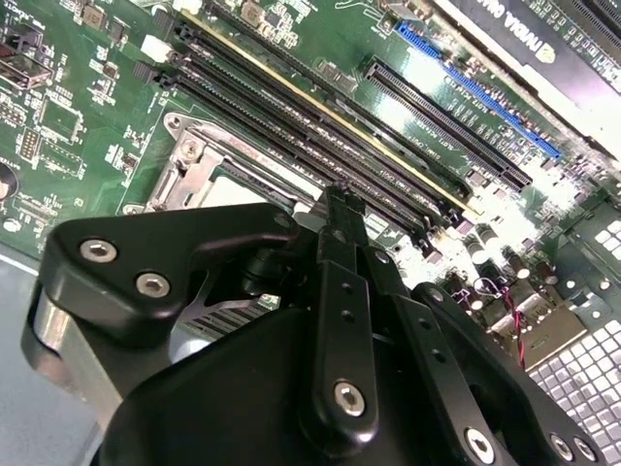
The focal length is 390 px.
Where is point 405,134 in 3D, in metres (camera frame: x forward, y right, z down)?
(0.172, 0.043, -0.043)

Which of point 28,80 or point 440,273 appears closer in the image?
point 28,80

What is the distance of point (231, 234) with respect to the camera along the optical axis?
0.320 ft

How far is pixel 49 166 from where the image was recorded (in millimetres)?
187

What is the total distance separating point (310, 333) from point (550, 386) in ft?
0.54

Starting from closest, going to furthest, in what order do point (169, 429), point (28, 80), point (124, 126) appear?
point (169, 429) < point (28, 80) < point (124, 126)

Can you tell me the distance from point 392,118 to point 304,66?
4.4cm

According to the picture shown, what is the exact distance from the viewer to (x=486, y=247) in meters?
0.19

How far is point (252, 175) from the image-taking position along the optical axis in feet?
0.59

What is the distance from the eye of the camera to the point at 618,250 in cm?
16.8

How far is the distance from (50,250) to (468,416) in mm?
82

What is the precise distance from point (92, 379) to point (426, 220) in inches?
6.13

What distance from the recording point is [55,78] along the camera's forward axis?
16.6 centimetres

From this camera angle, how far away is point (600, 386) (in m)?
0.17

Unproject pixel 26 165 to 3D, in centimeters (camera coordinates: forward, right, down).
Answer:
(18.8, -13.9, -3.2)

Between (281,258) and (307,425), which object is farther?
(281,258)

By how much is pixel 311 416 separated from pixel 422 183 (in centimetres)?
13.7

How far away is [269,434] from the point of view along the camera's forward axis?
61 millimetres

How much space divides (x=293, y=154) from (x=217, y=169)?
0.119ft

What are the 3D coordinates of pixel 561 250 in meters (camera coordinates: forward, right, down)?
(0.199, 0.132, 0.011)

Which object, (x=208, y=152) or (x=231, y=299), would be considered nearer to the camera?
(x=231, y=299)

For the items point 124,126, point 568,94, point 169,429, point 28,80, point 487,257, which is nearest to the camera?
point 169,429

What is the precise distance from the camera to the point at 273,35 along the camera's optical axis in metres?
0.15
